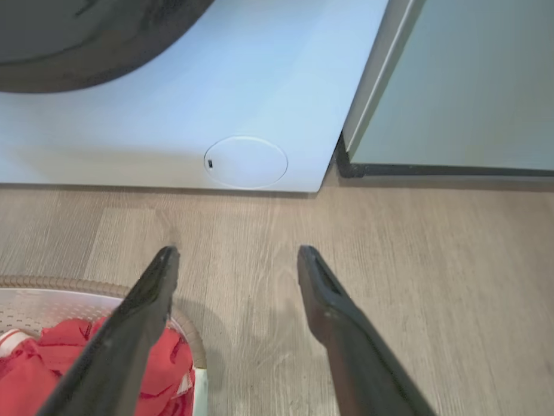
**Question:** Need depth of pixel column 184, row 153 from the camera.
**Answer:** 0.364 meters

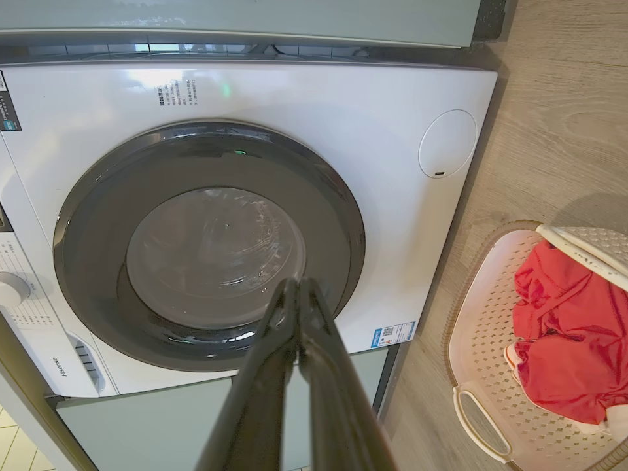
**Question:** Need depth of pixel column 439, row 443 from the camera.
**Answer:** 0.809 meters

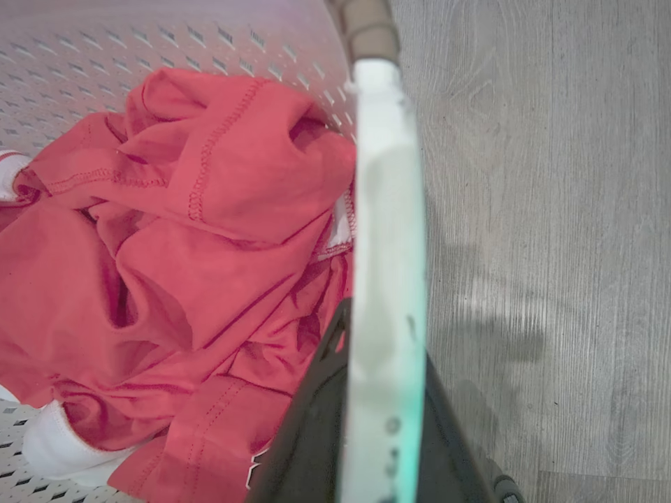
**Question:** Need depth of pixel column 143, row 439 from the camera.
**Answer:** 0.171 meters

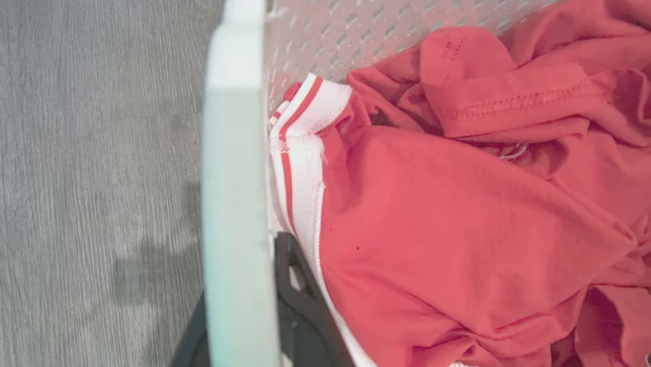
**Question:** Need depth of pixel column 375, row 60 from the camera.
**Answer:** 0.174 meters

